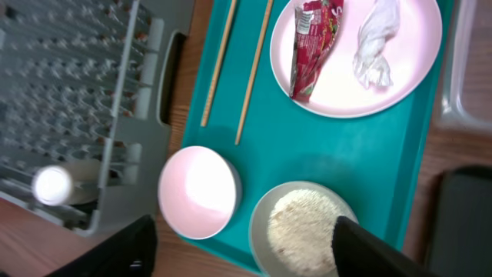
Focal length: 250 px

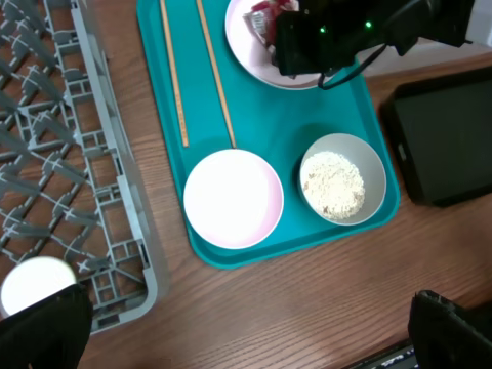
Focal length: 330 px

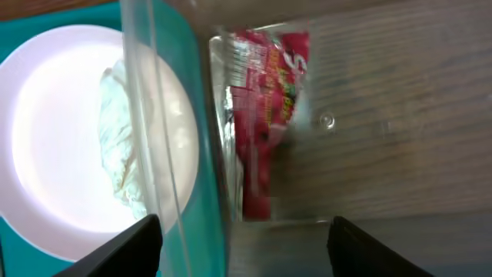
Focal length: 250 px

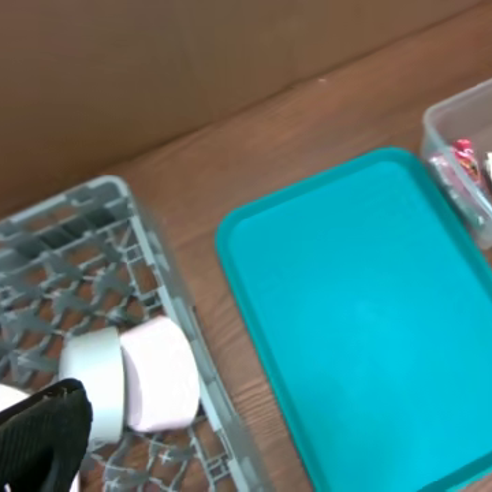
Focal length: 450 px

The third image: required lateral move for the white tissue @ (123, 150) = left
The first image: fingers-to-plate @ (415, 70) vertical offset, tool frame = 1 inch up
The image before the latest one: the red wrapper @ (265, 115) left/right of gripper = right
